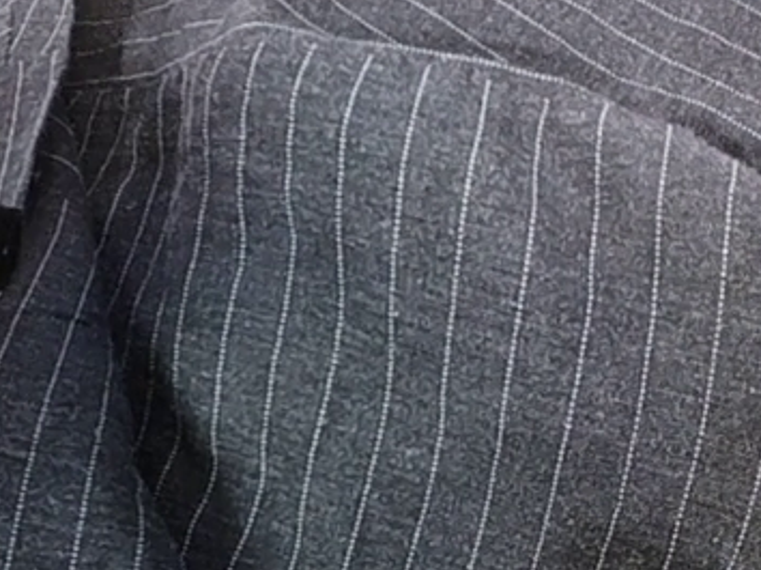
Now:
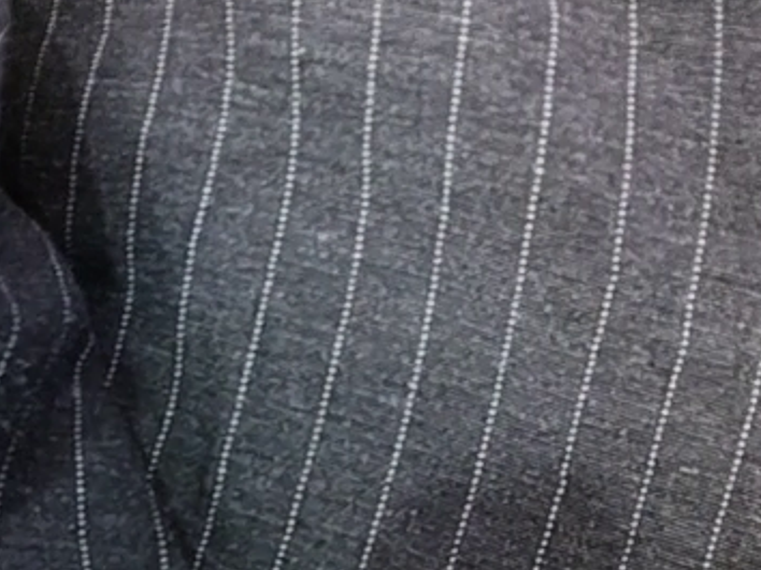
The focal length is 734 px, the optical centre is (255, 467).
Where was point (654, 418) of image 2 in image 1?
out of view
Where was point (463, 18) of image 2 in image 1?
[520, 300]
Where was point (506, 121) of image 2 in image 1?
[548, 384]
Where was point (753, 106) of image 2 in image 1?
[740, 373]
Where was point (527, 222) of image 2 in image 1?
[559, 460]
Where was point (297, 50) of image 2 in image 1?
[395, 311]
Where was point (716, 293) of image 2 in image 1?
[699, 515]
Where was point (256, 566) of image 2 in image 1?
out of view
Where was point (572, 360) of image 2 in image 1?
[587, 558]
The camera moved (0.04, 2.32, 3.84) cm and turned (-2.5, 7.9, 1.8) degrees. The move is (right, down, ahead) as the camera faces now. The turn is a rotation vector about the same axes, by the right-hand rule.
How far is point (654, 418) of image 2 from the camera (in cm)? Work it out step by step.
In image 1: out of view, so can't triangulate
Estimated depth ≈ 8.6 cm
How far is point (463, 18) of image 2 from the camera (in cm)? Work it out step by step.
In image 1: (520, 300)
Lens distortion: too large to triangulate
Estimated depth ≈ 7.8 cm
